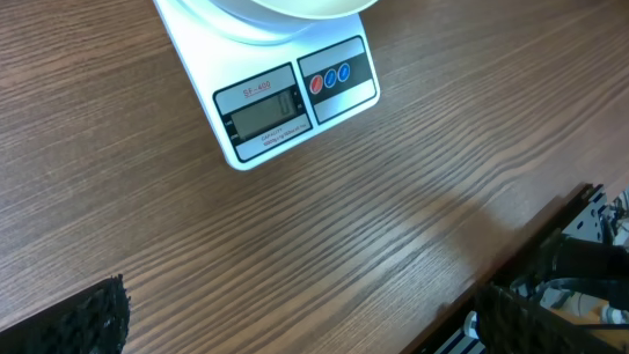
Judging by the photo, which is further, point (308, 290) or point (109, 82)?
point (308, 290)

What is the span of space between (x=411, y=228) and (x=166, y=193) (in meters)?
0.236

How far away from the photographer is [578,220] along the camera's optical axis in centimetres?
47.7

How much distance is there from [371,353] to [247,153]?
0.230 metres

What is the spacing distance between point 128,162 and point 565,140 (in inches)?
21.08

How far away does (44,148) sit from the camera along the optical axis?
229 mm

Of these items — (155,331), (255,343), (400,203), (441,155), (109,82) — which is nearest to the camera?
(109,82)

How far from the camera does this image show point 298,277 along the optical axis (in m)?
0.320

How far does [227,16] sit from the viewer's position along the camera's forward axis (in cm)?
24.2

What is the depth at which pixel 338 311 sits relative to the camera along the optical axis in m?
0.341

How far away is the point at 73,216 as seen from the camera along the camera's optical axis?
23.8cm

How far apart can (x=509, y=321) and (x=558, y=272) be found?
0.435 metres

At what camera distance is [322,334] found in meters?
0.334

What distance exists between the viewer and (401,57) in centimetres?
36.3

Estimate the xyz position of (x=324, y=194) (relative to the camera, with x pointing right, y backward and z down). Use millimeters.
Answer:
(9, -329, 15)

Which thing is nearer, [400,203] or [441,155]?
[400,203]

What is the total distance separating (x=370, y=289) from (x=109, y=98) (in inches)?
10.63

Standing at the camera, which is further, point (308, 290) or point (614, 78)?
point (614, 78)

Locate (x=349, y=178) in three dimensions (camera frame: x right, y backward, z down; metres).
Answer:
(0.031, -0.340, 0.001)

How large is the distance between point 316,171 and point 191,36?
145 millimetres

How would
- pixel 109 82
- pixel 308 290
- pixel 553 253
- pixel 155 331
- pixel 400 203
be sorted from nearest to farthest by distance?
pixel 109 82
pixel 155 331
pixel 308 290
pixel 400 203
pixel 553 253

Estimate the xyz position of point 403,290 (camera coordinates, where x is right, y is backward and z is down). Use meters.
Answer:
(0.089, -0.379, 0.114)

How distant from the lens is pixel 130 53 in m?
0.249
